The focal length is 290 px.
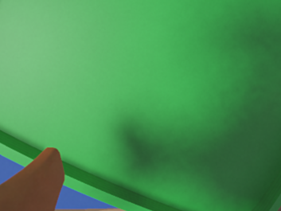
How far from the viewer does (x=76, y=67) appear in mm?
148

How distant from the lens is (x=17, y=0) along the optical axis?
5.43 inches

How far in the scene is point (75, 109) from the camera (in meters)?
0.15

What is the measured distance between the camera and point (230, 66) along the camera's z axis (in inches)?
6.03

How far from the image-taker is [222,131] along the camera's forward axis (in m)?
0.16

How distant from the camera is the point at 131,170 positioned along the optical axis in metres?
0.16

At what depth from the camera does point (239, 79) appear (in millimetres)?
155

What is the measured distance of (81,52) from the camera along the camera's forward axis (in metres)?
0.15
